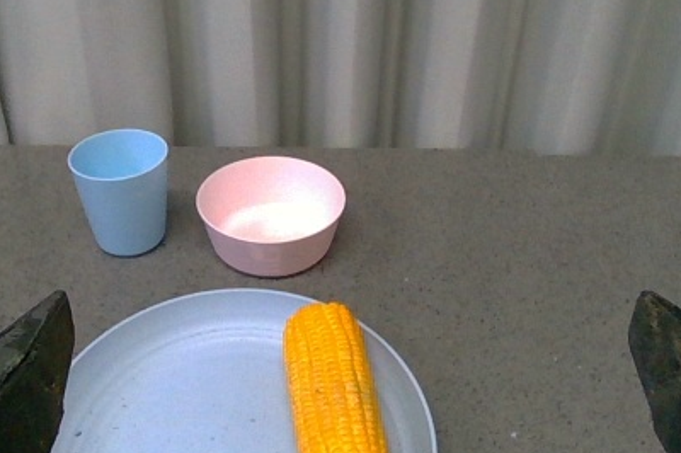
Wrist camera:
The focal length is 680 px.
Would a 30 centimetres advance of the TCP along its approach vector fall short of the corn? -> no
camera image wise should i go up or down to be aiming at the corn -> down
